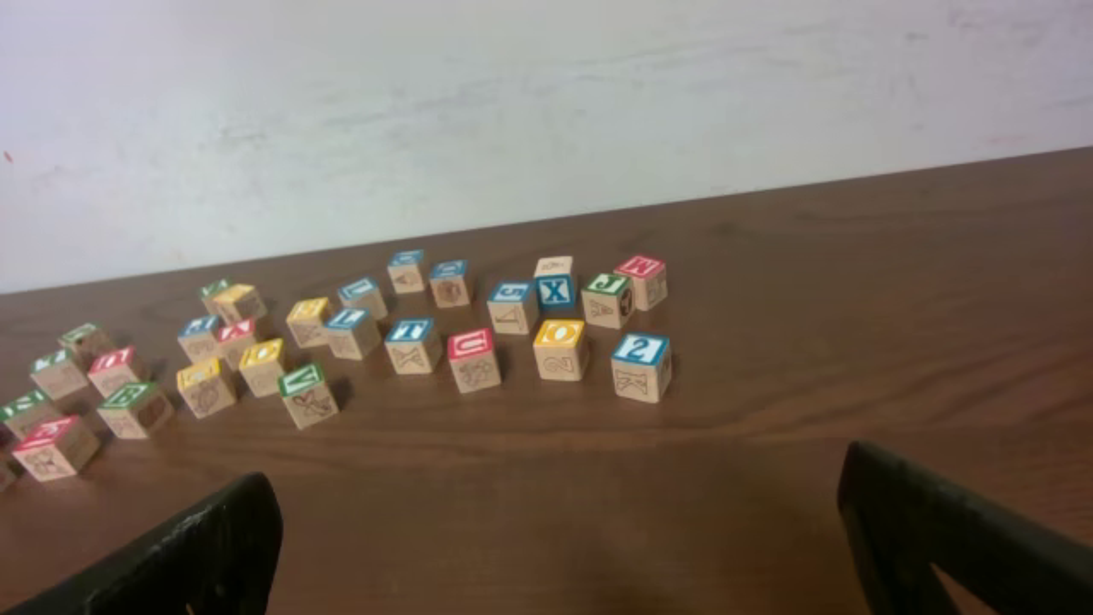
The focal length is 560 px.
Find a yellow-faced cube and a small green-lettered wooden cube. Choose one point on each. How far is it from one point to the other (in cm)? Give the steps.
Yellow-faced cube: at (207, 392), depth ~ 41.3 cm
Small green-lettered wooden cube: at (304, 392), depth ~ 37.7 cm
Offset across the image ~ 8.9 cm
Depth offset = 41.3 - 37.7 = 3.6 cm
Straight-line distance = sqrt(offset across the image**2 + depth offset**2) = sqrt(8.9**2 + 3.6**2) = 9.6 cm
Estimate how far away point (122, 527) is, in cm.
33.8
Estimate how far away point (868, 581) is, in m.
0.087
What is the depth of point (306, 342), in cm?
47.6
